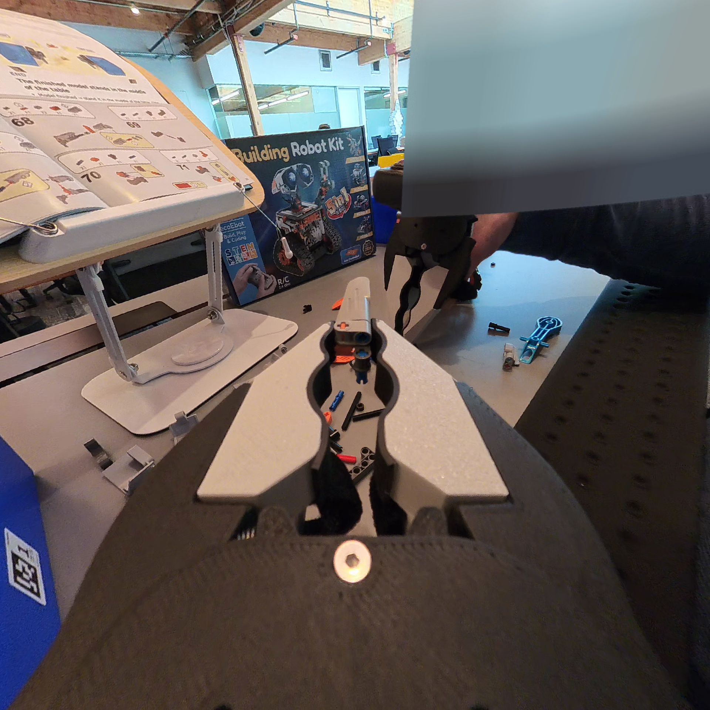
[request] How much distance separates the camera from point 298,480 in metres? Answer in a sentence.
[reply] I'd estimate 0.068 m.
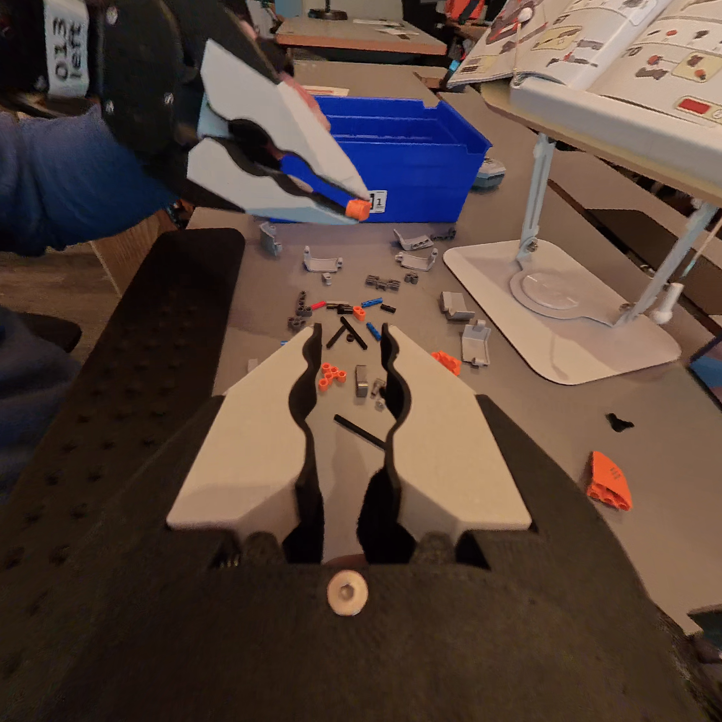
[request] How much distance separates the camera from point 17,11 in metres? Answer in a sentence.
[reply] I'd estimate 0.128 m.
